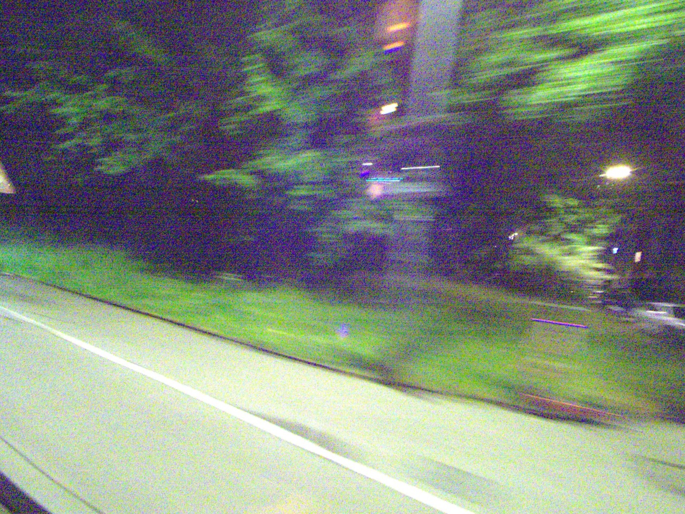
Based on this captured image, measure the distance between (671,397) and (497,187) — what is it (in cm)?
636

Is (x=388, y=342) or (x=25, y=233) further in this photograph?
(x=25, y=233)

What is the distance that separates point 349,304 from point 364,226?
1.73 metres

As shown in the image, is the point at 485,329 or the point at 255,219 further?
the point at 255,219

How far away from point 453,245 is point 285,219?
12360 mm

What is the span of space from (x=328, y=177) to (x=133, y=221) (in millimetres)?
18673

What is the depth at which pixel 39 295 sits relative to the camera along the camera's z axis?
324 inches

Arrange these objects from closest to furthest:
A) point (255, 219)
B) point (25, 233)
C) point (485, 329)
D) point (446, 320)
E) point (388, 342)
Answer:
1. point (388, 342)
2. point (485, 329)
3. point (446, 320)
4. point (255, 219)
5. point (25, 233)

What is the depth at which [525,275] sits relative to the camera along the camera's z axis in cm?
1858

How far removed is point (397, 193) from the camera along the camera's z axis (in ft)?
17.8

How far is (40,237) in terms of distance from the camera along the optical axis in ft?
49.5

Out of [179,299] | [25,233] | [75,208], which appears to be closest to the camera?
[179,299]

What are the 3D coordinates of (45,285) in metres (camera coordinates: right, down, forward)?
(-6.64, 0.63, 9.45)

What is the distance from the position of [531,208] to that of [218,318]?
636 inches

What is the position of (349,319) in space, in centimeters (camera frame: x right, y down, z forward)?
(14, 116, 811)

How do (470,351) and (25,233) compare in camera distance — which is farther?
(25,233)

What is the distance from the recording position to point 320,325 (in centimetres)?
711

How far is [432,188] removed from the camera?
5003mm

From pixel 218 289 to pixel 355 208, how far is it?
12.1 feet

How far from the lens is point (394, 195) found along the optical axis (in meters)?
5.37

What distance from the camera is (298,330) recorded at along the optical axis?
22.1 ft

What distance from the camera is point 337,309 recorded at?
30.1ft

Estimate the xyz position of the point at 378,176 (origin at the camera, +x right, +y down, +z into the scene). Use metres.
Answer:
(0.48, -1.02, 5.61)
